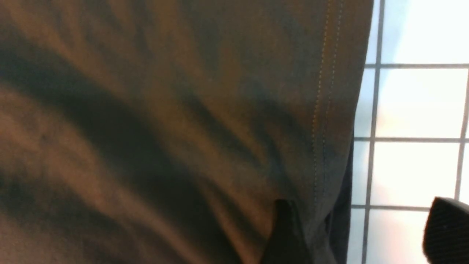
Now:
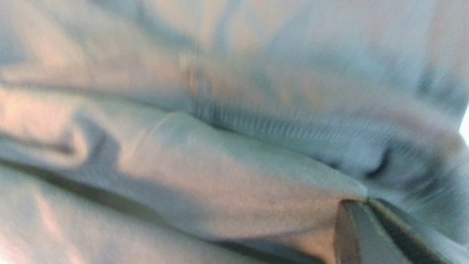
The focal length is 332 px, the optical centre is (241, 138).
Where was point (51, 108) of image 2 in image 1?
out of view
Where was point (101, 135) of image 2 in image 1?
out of view
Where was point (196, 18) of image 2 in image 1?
out of view
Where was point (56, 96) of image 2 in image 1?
out of view
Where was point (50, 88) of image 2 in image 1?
out of view
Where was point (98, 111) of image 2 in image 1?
out of view
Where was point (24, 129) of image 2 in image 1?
out of view
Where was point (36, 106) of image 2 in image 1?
out of view
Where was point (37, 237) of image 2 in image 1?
out of view
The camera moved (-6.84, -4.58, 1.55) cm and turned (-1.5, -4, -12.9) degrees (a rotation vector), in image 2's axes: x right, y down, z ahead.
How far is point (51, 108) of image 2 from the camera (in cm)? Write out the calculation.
Match in image 1: out of view, so can't triangulate
Depth by eye ≈ 17.0 cm
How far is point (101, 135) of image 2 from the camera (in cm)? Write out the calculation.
Match in image 1: out of view, so can't triangulate
Depth by eye ≈ 16.4 cm
